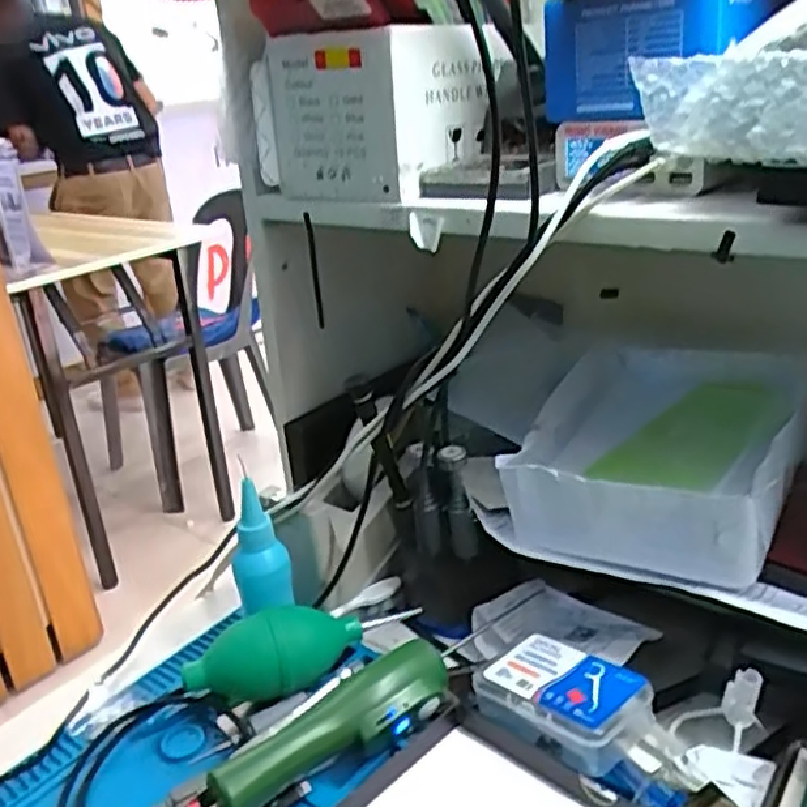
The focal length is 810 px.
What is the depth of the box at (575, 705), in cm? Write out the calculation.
Edge pixels: (502, 655), (638, 740)
Actual span ≈ 8.4 cm
Span in the image = √((638 − 502)² + (740 − 655)²) = 160 px
Distance = focal length × actual span / span in the image = 810 × 8.4 / 160 = 42.5 cm
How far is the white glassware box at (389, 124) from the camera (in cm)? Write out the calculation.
Edge pixels: (270, 104), (488, 104)
Actual span ≈ 13.2 cm
Span in the image = 488 − 270 = 218 px
Distance = focal length × actual span / span in the image = 810 × 13.2 / 218 = 49.0 cm
